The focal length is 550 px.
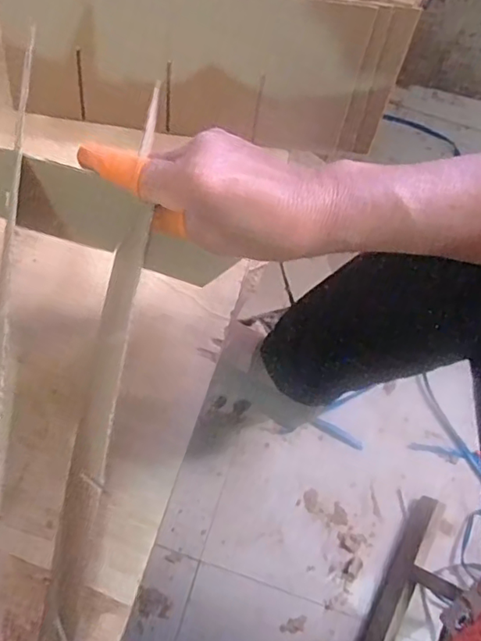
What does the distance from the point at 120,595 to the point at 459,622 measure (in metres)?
0.235

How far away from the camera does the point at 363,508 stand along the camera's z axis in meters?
0.779

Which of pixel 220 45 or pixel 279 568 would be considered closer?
pixel 220 45

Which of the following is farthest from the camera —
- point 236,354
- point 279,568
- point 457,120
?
point 457,120

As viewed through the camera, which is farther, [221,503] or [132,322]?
[221,503]

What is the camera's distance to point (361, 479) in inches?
31.14

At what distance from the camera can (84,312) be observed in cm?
48.2

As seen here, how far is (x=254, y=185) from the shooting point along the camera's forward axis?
0.287 metres

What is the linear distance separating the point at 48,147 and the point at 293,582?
2.012 ft

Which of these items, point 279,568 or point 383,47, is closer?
point 383,47

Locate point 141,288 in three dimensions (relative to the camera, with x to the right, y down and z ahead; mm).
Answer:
(-89, -29, 476)

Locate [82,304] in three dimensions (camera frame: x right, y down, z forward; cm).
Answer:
(-14.5, -1.5, 48.5)

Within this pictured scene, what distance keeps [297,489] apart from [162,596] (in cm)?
22.5

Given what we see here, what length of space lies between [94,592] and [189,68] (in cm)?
44.2

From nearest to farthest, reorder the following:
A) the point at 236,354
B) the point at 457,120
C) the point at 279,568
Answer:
the point at 236,354, the point at 279,568, the point at 457,120

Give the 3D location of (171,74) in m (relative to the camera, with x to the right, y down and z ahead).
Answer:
(-0.065, -0.224, 0.488)

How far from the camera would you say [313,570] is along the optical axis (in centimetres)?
74.8

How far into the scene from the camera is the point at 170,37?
1.525 feet

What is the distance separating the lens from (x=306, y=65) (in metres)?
0.475

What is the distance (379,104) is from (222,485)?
0.524 meters

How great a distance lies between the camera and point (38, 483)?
43.7 centimetres

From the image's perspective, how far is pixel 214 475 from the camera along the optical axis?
0.770 meters

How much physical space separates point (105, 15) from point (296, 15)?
162 mm
